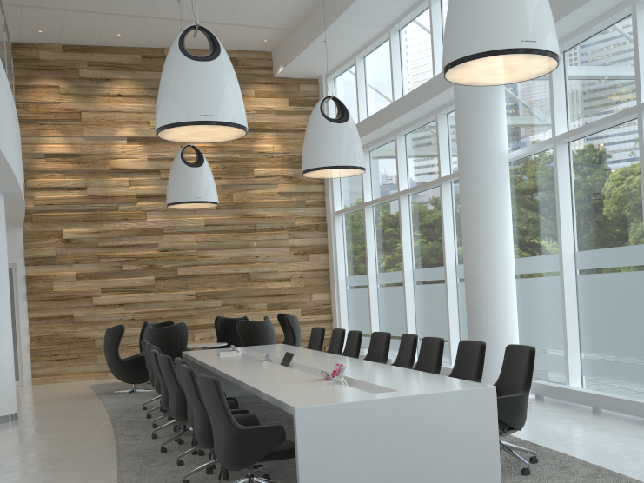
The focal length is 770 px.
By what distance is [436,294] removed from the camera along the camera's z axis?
506 inches

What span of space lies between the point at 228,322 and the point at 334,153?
5.66 metres

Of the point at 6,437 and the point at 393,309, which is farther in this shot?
the point at 393,309

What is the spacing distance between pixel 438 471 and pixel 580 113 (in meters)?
5.34

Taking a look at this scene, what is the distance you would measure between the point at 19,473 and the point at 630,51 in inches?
290

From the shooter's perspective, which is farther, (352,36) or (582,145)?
(352,36)

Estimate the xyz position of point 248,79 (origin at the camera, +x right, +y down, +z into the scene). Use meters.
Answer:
(-1.55, -3.42, 16.71)

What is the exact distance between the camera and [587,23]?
28.1 ft

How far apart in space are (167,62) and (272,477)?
156 inches

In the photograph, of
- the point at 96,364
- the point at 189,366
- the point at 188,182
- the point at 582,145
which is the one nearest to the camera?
the point at 582,145

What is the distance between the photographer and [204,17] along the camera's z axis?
14.7 metres

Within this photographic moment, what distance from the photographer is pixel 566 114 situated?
9.29 metres

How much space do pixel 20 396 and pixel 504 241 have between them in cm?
873

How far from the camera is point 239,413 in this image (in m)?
5.90

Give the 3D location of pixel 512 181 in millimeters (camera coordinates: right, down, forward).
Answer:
(2614, -816, 10548)

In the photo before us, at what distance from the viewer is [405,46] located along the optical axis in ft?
45.2

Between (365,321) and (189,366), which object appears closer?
(189,366)

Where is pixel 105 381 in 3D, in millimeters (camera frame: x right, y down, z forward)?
(-4185, 2723, 14987)

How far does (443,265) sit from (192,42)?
7262 millimetres

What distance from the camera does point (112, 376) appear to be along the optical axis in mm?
15557

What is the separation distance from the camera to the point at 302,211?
16.8 meters

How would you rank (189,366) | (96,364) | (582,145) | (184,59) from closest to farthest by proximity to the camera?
(184,59) → (582,145) → (189,366) → (96,364)

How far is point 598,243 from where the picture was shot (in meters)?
8.72
